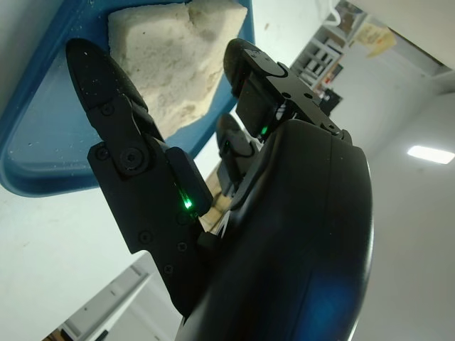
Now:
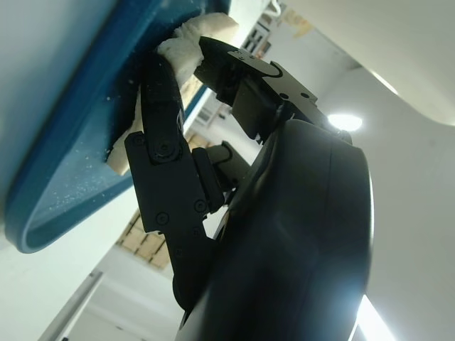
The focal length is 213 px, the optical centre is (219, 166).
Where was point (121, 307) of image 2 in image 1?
[161, 316]
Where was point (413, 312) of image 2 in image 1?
out of view
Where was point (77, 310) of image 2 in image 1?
[120, 304]
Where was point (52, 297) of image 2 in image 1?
[83, 270]
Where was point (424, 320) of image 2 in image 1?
out of view
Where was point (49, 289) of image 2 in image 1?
[78, 258]
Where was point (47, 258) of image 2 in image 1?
[69, 218]
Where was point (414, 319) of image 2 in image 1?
out of view
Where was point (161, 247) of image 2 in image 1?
hidden
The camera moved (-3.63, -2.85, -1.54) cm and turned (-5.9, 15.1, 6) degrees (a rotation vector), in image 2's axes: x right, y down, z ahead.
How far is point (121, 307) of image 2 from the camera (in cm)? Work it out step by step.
Same point in image 1: (161, 316)
Lens distortion: small
With the camera's turn undone = (161, 316) rotated by (5.9, -15.1, -6) degrees = (118, 306)
Shift in x = 118 − 121 = -3 px, too small to triangulate
Depth by eye ≈ 322.3 cm
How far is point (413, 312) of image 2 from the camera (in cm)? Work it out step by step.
Same point in image 1: out of view, so can't triangulate
Depth by eye ≈ 170.8 cm
